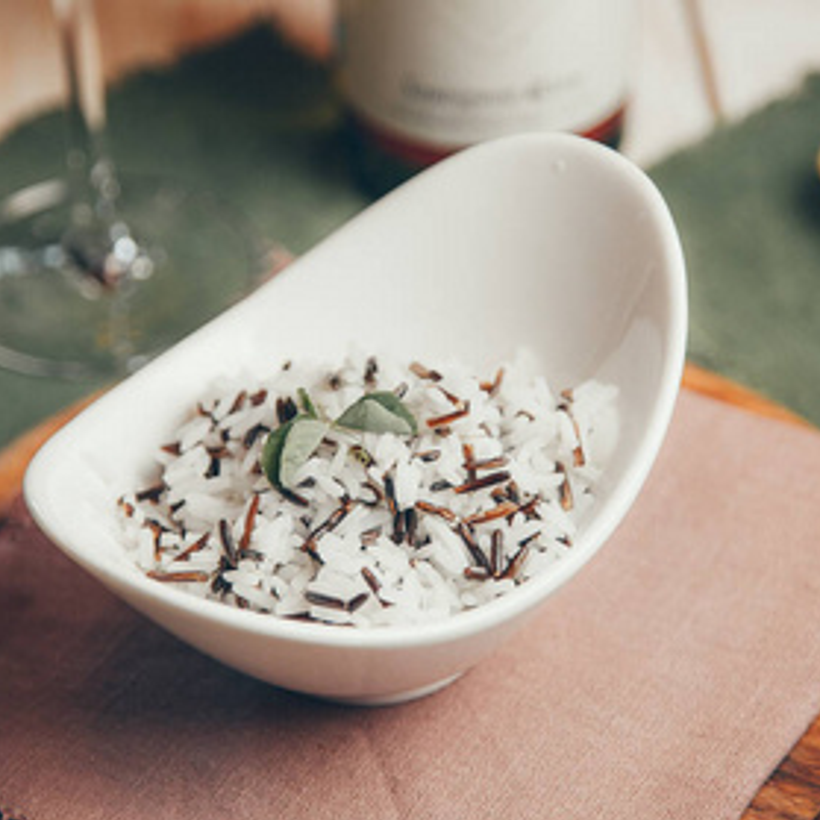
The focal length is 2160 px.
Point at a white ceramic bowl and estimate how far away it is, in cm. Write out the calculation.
Location: (410, 301)
Edges: (116, 589), (662, 201)
Apparent size = √((662 − 116)² + (589 − 201)²) = 670 px
Real size ≈ 14.7 cm
Distance = focal length × real size ÷ apparent size = 2160 × 14.7 ÷ 670 = 47.4 cm
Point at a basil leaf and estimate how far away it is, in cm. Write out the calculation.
Location: (380, 415)
Edges: (345, 412), (415, 418)
Apparent size = √((415 − 345)² + (418 − 412)²) = 70 px
Real size ≈ 1.4 cm
Distance = focal length × real size ÷ apparent size = 2160 × 1.4 ÷ 70 = 43.2 cm
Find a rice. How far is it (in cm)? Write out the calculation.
Location: (371, 492)
Edges: (124, 527), (606, 451)
Apparent size = √((606 − 124)² + (527 − 451)²) = 488 px
Real size ≈ 9.5 cm
Distance = focal length × real size ÷ apparent size = 2160 × 9.5 ÷ 488 = 42.0 cm
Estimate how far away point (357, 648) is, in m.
0.388
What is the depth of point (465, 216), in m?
0.483
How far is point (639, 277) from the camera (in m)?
0.461
